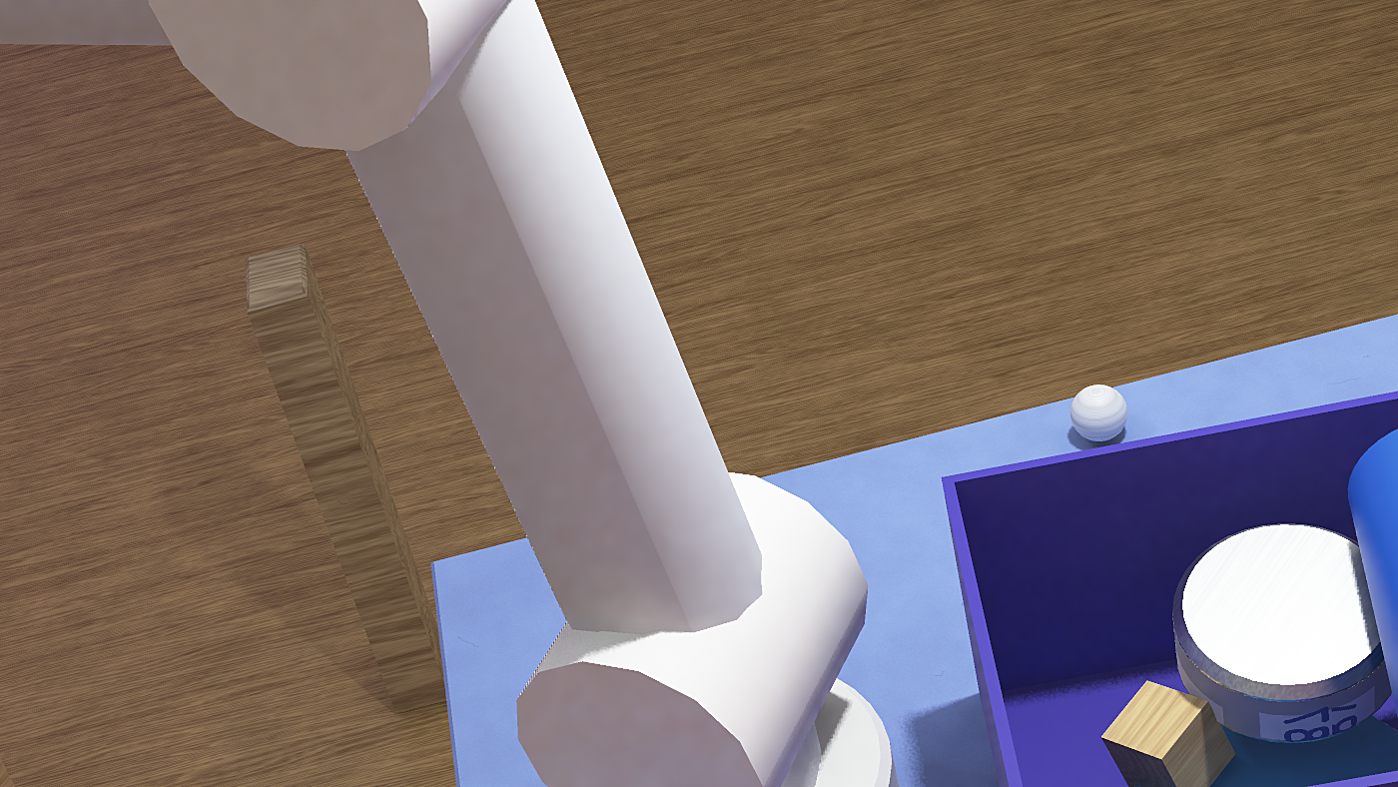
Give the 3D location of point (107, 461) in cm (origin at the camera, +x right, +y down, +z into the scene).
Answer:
(-70.1, 8.1, 297.9)

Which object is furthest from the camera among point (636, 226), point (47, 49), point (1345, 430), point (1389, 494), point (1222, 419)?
point (47, 49)

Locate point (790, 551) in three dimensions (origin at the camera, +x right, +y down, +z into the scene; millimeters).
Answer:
(35, 61, 962)

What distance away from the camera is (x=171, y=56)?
3792mm

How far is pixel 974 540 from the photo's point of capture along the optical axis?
3.326 ft

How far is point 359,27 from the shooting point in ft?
2.504

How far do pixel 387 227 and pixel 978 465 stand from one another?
0.428 m

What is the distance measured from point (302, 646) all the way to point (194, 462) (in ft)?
1.293

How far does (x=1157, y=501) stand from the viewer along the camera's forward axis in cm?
100.7

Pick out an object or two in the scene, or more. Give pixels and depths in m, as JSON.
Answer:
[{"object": "ball", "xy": [1098, 412], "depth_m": 1.169}, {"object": "can", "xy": [1281, 634], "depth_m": 0.940}]

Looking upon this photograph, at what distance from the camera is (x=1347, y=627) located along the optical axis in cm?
93.6

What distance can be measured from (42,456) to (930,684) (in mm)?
2128

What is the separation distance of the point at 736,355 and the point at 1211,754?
196.2 cm

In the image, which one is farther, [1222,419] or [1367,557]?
[1222,419]

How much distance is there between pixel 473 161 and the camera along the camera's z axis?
815mm

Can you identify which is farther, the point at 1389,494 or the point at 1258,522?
the point at 1258,522

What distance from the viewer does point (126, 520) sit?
9.442 feet

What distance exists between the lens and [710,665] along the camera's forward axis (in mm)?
914
